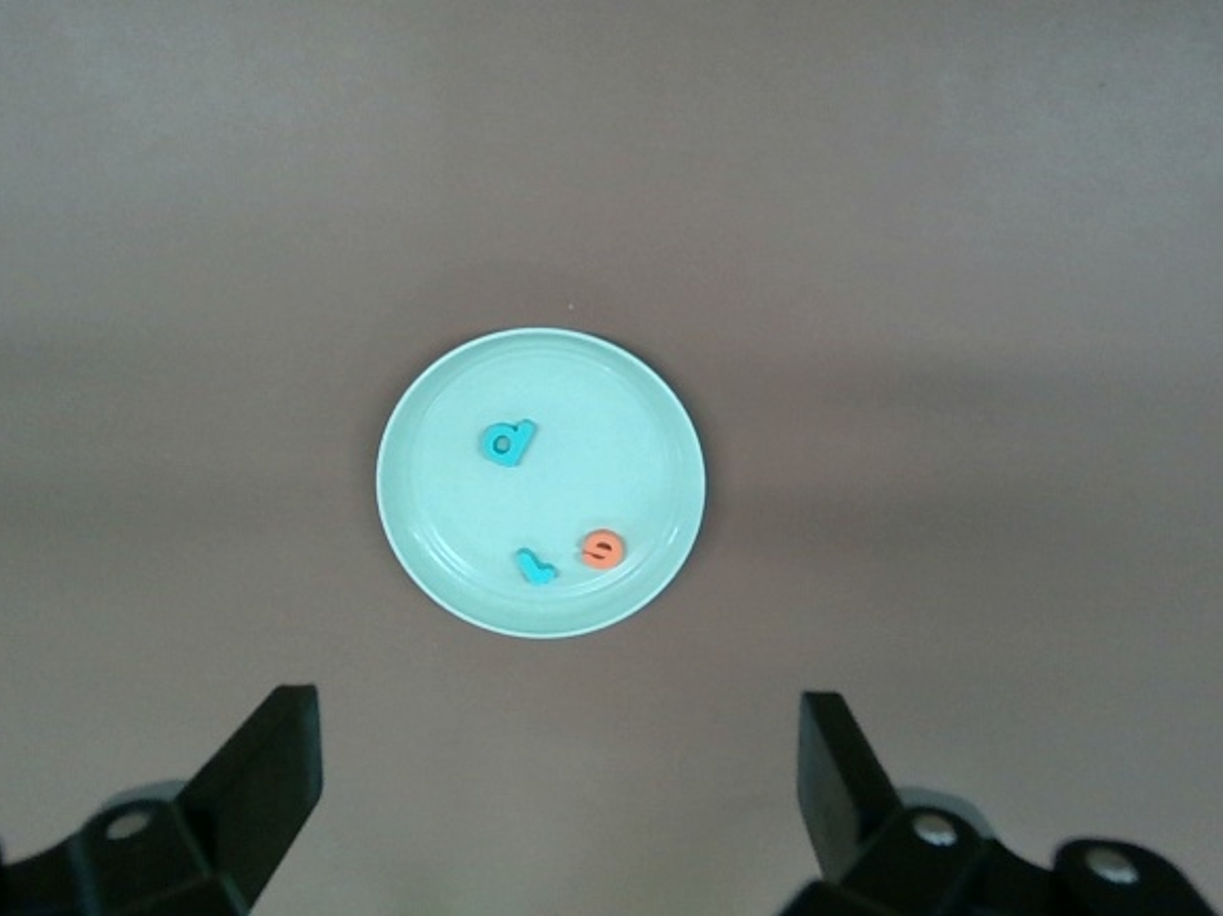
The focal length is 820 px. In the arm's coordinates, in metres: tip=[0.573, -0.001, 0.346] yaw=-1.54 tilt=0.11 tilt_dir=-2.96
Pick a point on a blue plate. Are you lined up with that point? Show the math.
Blue plate: at (538, 466)
Where the gripper would land: (587, 382)
Gap right in the image ≈ -0.033 m
Gap up in the image ≈ -0.054 m
Image right, in the arm's axes = (cos(yaw), sin(yaw)) = (cos(-1.54), sin(-1.54)) = (0.031, -1.000)
Image up, in the arm's axes = (-sin(yaw), cos(yaw)) = (1.000, 0.031)
Move = gap right × image right + gap up × image up = -0.033 × (0.031, -1.000) + (-0.054) × (1.000, 0.031) = (-0.055, 0.031) m
Target = tip + move = (0.573, -0.001) + (-0.055, 0.031) = (0.518, 0.030) m
Distance to move = √((-0.055)² + 0.031²) = 0.063 m
Lined up (within 0.02 m)? 0.063 ≥ 0.02, so no
